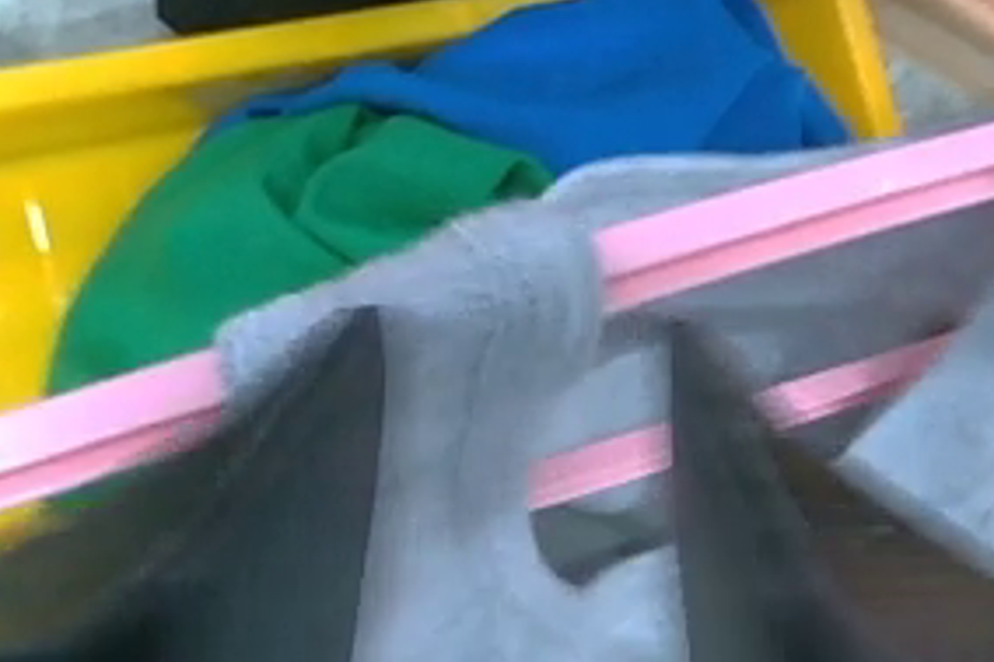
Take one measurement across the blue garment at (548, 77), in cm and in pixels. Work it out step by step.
Actual size ≈ 16.1 cm
Endpoints: (238, 110), (781, 54)
Apparent size = √((781 - 238)² + (110 - 54)²) = 546 px
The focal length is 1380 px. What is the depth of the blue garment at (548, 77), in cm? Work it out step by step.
Depth = focal length × actual size / apparent size = 1380 × 16.1 / 546 = 40.7 cm
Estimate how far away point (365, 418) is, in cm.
12.9
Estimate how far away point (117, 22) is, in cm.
42.0
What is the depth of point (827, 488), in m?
0.095
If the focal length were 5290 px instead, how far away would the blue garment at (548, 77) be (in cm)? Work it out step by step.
Depth = focal length × actual size / apparent size = 5290 × 16.1 / 546 = 156.0 cm
